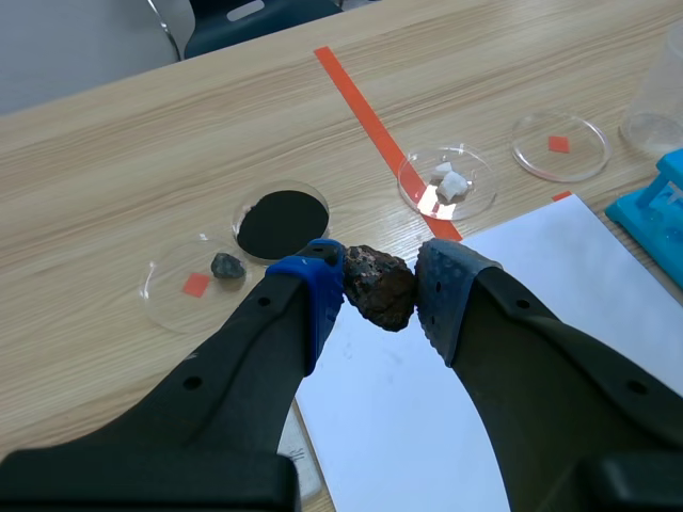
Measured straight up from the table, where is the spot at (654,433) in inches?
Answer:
9.4 in.
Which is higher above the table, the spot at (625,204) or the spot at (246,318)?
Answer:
The spot at (246,318).
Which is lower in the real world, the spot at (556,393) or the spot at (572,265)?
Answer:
The spot at (572,265).
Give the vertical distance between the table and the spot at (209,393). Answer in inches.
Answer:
9.2 in.
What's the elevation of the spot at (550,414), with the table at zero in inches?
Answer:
8.5 in.
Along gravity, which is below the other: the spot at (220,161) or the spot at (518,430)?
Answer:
The spot at (220,161).
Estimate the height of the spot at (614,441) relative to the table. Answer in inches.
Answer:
9.0 in.
